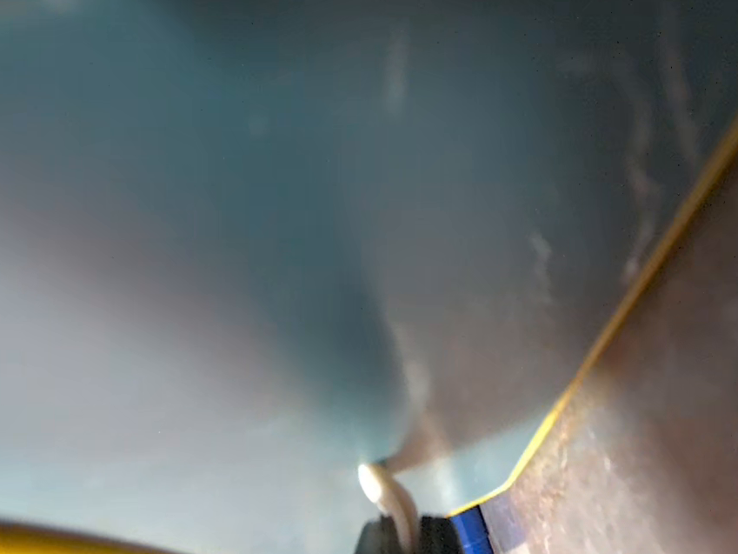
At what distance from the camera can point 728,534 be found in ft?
0.239

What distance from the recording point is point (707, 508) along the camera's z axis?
0.250 ft

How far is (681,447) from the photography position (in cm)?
7.8

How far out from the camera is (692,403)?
0.233ft
